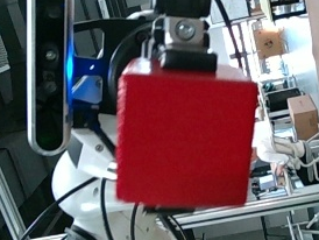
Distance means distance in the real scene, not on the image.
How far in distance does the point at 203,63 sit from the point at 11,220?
1554 millimetres

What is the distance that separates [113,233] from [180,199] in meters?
0.546

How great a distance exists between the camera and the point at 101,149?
34.8cm

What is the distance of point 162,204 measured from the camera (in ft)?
0.669

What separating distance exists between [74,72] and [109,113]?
38 millimetres

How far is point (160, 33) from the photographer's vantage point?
23.7 centimetres

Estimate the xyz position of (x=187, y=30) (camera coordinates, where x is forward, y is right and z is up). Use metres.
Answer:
(0.219, 0.014, 0.044)

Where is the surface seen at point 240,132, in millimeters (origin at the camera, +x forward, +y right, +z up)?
(193, 35, -5)

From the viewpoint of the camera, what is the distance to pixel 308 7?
1.199 meters

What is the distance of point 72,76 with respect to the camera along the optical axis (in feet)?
1.080

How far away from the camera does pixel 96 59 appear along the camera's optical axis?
13.08 inches

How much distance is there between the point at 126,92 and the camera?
0.635ft

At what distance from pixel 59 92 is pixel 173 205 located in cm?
14.3

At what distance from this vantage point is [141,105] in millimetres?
194

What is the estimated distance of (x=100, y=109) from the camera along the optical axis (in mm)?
336

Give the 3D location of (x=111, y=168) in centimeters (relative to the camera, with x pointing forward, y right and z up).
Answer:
(35.8, -3.7, -3.7)

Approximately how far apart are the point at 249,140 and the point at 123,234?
22.38 inches
